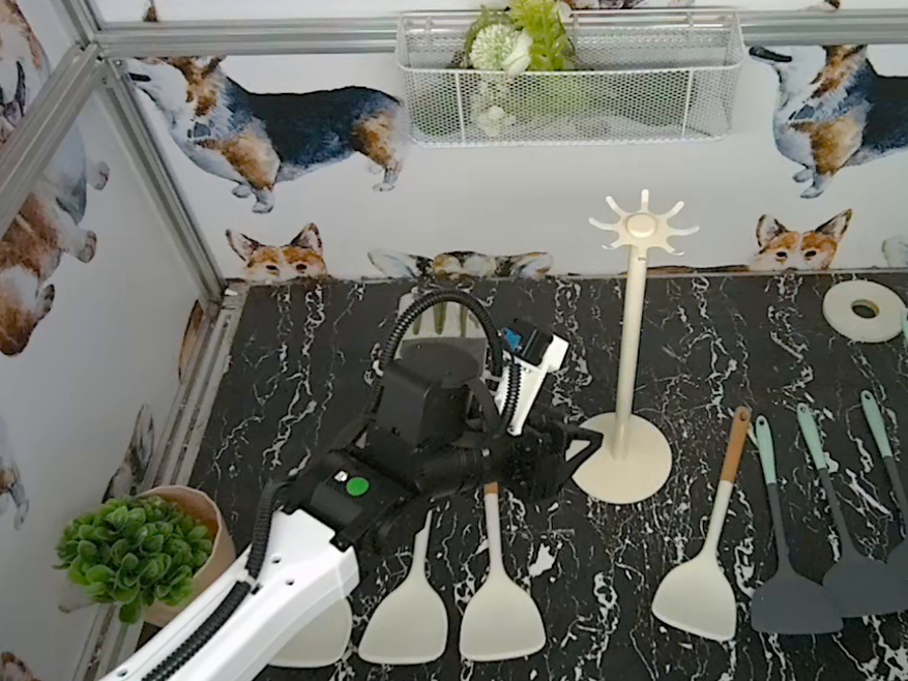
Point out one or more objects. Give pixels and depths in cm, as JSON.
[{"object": "cream spoon wooden handle", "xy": [323, 641], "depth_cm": 84.5}, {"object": "cream spatula wooden handle", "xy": [411, 623], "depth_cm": 87.0}, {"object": "cream slotted turner wooden handle", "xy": [700, 597], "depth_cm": 88.9}, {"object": "grey turner mint handle", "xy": [851, 583], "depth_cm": 92.2}, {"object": "fern and white flower", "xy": [529, 33], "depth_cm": 83.1}, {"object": "white tape roll", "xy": [858, 309], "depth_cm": 119.0}]
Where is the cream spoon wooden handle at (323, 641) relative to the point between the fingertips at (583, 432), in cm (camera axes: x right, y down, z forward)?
-27.9, 24.0, 10.7
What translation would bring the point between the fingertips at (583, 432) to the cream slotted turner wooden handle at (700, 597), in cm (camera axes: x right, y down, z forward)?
14.1, 20.7, 15.1
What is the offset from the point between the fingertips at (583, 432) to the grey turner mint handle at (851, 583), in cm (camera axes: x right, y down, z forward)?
32.7, 20.0, 18.4
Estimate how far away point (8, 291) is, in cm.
78.7
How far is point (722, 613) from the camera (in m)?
0.879
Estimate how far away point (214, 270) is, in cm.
123.3
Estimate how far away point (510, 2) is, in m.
0.816
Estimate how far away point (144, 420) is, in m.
1.067
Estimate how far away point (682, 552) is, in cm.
94.5
